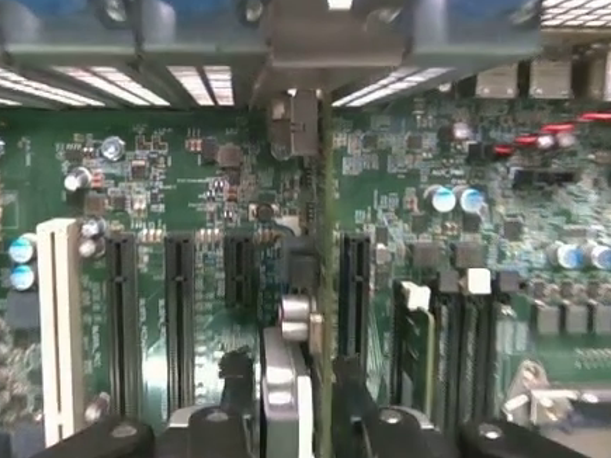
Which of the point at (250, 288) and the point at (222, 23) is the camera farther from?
point at (250, 288)
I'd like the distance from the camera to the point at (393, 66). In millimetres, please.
93
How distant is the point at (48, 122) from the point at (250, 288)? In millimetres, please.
91
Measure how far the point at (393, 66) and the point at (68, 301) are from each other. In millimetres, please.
138
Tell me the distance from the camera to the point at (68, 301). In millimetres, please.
180
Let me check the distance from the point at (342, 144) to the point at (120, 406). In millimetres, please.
122
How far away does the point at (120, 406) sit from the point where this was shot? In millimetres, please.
195
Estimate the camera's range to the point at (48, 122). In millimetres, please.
182
